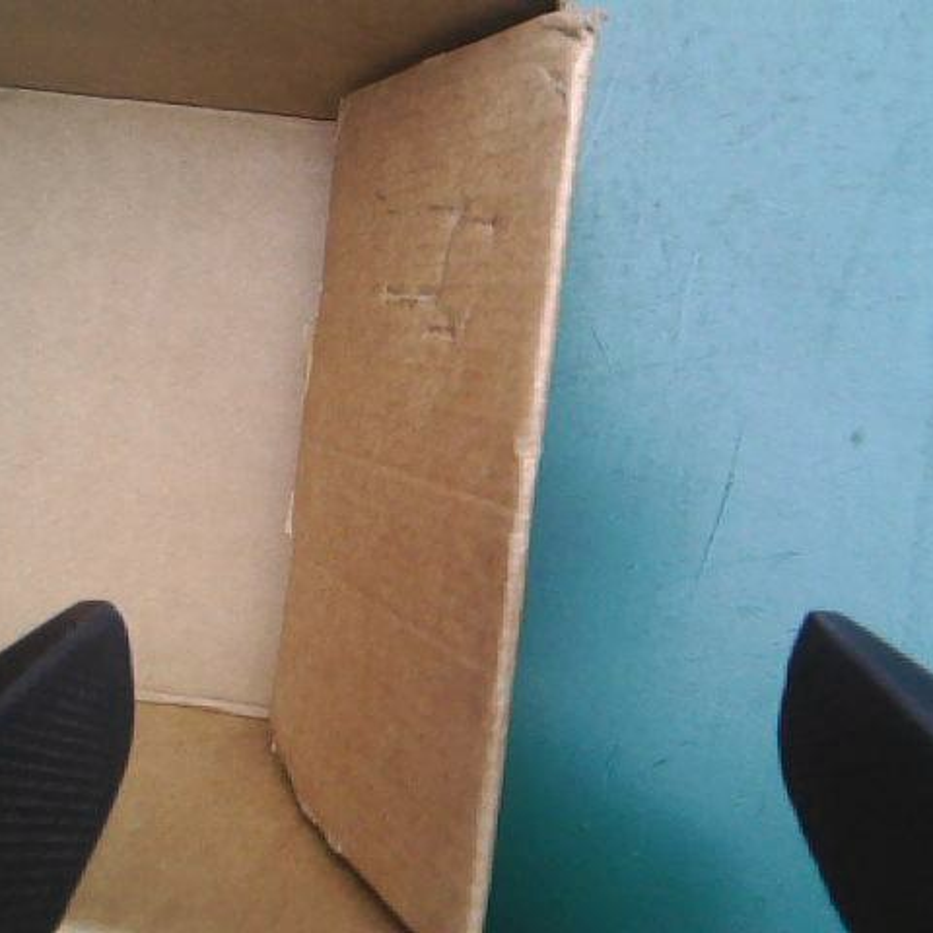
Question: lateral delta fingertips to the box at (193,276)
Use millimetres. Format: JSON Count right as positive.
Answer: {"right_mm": -78}

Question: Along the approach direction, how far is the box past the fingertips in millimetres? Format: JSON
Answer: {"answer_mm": 182}

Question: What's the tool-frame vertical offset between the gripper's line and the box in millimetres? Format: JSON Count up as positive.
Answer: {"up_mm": 12}

